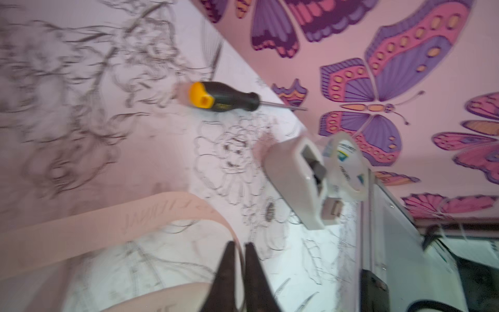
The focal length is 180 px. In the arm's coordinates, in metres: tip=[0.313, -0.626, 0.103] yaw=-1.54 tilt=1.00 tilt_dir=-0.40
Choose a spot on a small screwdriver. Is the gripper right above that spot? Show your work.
Small screwdriver: pixel (212, 95)
Going straight down, the gripper lands at: (186, 245)
Gap right in the picture ≈ -0.001 m
Gap up in the picture ≈ 0.131 m
Picture right, in the arm's axes = (cos(yaw), sin(yaw)) = (cos(-1.54), sin(-1.54)) = (0.031, -1.000)
Picture up, in the arm's axes = (-sin(yaw), cos(yaw)) = (1.000, 0.031)
Move = gap right * picture right + gap up * picture up = -0.001 * (0.031, -1.000) + 0.131 * (1.000, 0.031) = (0.131, 0.005) m
Goal = tip + move = (0.313, -0.626) + (0.131, 0.005) = (0.444, -0.621) m
Distance to move = sqrt(0.131^2 + 0.005^2) = 0.131 m
Lined up (within 0.02 m)? 0.131 >= 0.02, so no
